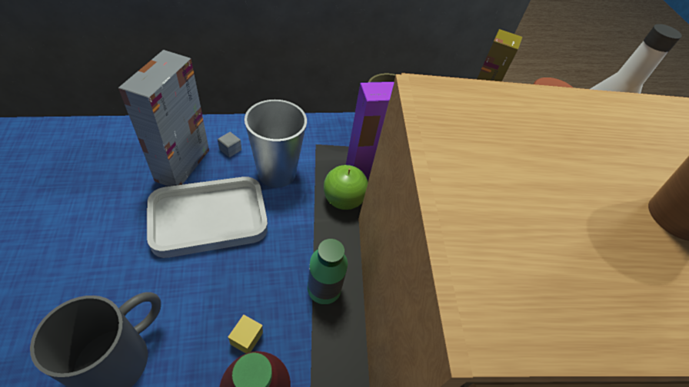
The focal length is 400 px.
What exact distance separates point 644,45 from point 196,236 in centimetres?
60.6

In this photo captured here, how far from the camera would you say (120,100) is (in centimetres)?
90.9

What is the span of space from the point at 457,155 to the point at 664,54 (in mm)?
321

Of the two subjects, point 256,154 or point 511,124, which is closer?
point 511,124

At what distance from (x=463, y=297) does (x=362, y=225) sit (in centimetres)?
31.4

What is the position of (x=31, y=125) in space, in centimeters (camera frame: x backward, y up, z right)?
(-64.9, 11.0, -50.6)

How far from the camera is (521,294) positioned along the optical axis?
0.886 feet

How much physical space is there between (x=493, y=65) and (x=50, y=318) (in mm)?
668

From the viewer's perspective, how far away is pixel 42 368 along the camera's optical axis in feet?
1.16

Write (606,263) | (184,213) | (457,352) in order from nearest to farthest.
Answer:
(457,352) → (606,263) → (184,213)

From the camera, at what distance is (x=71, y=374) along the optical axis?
0.35 metres

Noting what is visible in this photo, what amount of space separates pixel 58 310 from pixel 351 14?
721mm

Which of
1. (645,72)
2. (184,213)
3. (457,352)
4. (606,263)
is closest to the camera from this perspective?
(457,352)

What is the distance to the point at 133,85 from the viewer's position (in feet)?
1.57

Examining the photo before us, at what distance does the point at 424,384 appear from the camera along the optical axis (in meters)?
0.28

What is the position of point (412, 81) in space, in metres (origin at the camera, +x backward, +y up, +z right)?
(-0.407, 0.114, 0.069)

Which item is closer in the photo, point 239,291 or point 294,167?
point 239,291

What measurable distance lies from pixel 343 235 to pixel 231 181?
186mm

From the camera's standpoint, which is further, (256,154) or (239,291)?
(256,154)

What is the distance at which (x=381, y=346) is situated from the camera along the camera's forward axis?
1.354ft

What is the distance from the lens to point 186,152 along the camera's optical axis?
593 millimetres

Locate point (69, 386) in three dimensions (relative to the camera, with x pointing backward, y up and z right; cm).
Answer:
(-38.0, -18.3, -26.0)

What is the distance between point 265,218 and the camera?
1.870ft
